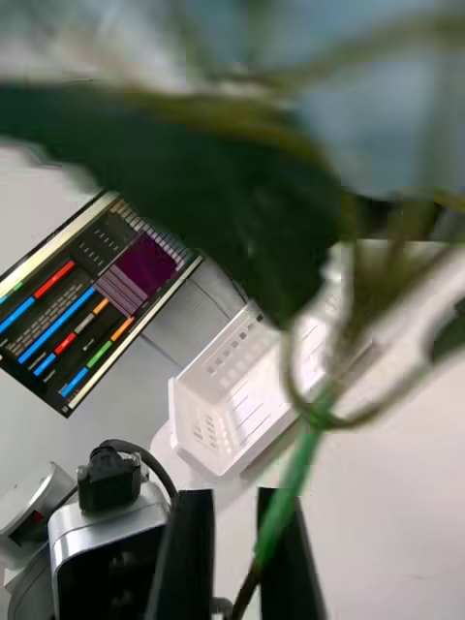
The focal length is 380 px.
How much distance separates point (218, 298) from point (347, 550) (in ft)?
6.18

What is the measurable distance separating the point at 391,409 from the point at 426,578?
191 millimetres

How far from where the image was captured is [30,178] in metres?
1.96

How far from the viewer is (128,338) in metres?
1.88

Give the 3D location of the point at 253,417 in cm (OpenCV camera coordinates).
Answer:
(4.6, 19.0, 68.3)

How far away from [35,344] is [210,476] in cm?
144.1

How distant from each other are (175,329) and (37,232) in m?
0.90

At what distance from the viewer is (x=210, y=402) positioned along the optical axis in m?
0.81

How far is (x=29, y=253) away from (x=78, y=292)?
28.1 cm

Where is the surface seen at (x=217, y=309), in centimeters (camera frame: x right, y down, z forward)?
(-5.9, -1.1, 224.4)

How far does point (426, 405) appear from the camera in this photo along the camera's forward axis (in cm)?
44.1

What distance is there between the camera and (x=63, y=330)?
1773 millimetres

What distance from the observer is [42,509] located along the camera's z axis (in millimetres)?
261

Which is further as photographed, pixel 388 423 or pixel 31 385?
pixel 31 385

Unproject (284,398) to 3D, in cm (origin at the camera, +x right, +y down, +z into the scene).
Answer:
(9.7, 15.0, 65.4)

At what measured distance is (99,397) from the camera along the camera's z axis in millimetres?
2189

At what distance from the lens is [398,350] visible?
54.1 centimetres

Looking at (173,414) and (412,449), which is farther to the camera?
(173,414)

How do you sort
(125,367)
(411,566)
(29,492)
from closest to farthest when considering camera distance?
(29,492) < (411,566) < (125,367)

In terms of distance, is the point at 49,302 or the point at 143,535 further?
the point at 49,302

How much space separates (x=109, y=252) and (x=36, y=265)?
34.2 cm

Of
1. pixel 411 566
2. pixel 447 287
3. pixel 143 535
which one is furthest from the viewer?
pixel 447 287

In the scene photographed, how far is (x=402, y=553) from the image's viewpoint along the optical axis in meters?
0.35
